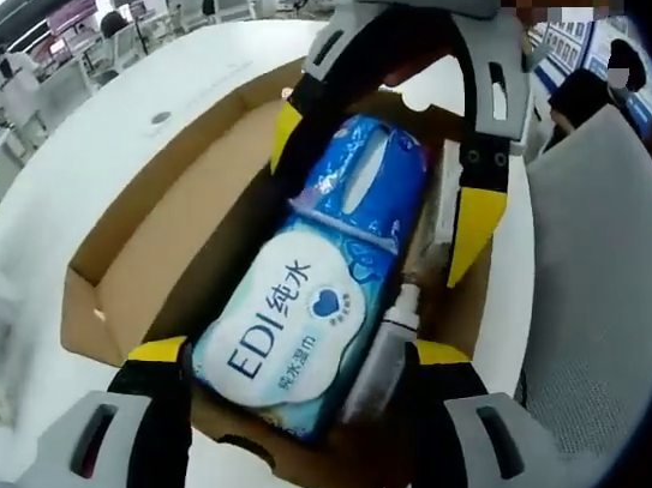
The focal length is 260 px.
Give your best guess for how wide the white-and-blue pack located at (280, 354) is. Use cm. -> around 7.9 centimeters
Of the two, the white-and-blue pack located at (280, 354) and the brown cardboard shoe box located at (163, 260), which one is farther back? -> the brown cardboard shoe box
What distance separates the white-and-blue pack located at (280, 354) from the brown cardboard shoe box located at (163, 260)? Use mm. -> around 103 millimeters
